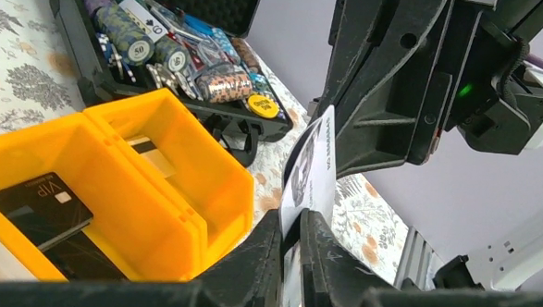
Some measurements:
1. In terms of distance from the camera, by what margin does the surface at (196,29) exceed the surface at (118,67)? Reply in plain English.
With the surface at (118,67) set to zero depth, the surface at (196,29) sits at 0.169 m.
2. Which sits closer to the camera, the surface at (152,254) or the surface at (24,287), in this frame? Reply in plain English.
Of the surface at (152,254) and the surface at (24,287), the shallower in depth is the surface at (24,287).
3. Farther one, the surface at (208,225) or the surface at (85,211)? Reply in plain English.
Depth comparison of the surface at (208,225) and the surface at (85,211): the farther is the surface at (208,225).
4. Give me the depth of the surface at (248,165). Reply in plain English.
Relative to the camera, the surface at (248,165) sits at a depth of 0.590 m.
